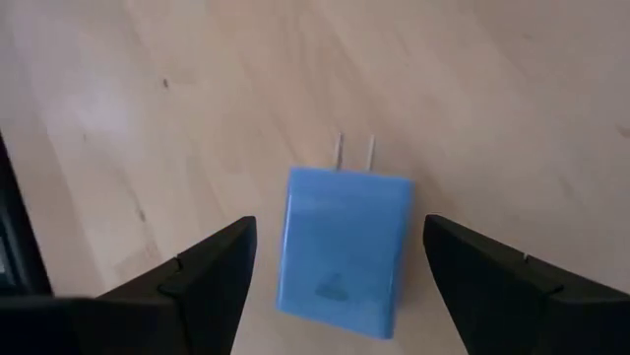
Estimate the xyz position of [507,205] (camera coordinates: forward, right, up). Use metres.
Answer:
(0.118, 0.072, -0.011)

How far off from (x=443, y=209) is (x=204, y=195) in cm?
11.5

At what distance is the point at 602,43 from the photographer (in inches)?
4.35

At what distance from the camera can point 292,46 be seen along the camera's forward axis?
0.501 feet

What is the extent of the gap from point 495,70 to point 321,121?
7.2 centimetres

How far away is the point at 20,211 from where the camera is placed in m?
0.221

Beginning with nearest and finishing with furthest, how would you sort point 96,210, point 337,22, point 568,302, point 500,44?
1. point 568,302
2. point 500,44
3. point 337,22
4. point 96,210

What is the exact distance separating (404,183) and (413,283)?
4.7 centimetres

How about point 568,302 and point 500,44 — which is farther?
point 500,44

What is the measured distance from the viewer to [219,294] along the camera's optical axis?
7.5 centimetres

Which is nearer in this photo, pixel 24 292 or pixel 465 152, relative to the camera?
pixel 465 152

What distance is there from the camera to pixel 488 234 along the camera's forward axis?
0.120 meters

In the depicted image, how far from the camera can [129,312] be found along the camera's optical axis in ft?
0.147

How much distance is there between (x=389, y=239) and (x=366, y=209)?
12 mm

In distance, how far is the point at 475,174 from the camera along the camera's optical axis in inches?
4.81

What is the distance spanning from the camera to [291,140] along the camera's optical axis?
150 mm

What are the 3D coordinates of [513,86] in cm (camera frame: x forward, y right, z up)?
(11.9, 7.5, 3.4)

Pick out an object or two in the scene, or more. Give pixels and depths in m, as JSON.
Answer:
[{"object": "pale blue plug-in charger", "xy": [345, 250], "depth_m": 0.111}]
